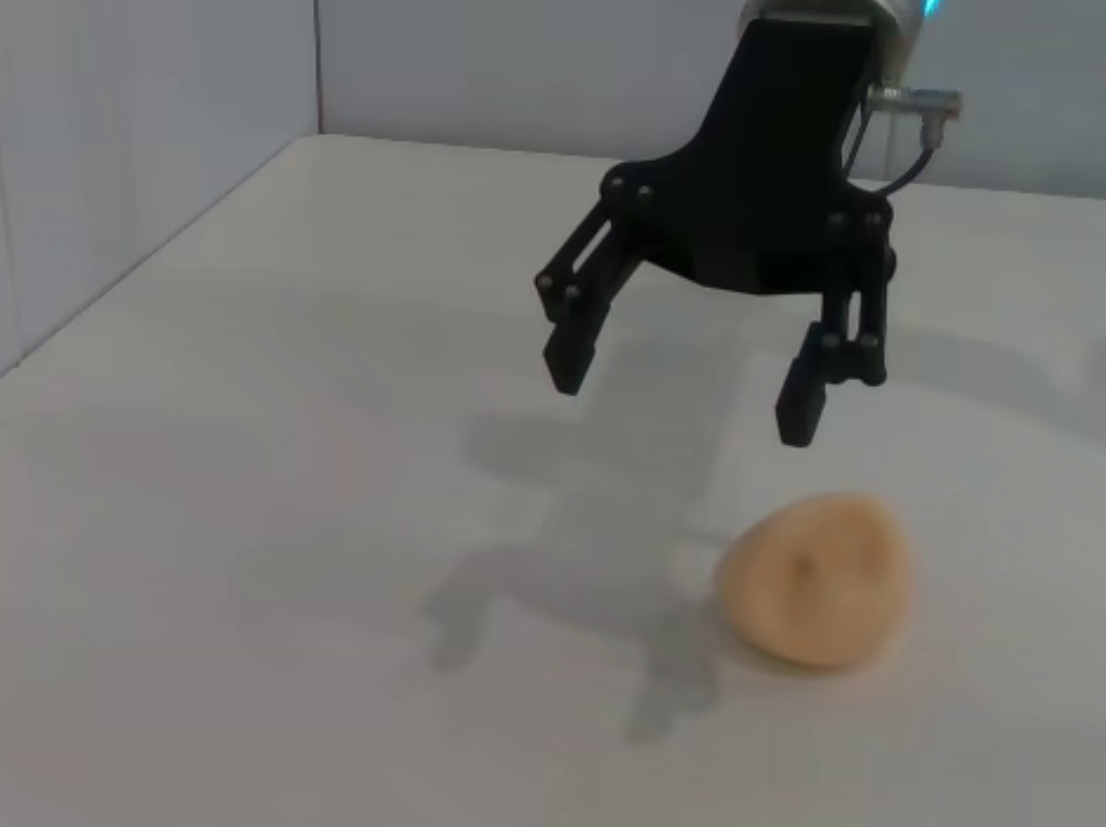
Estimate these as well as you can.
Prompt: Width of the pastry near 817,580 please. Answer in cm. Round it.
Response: 6 cm

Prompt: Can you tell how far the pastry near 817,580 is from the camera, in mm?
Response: 478 mm

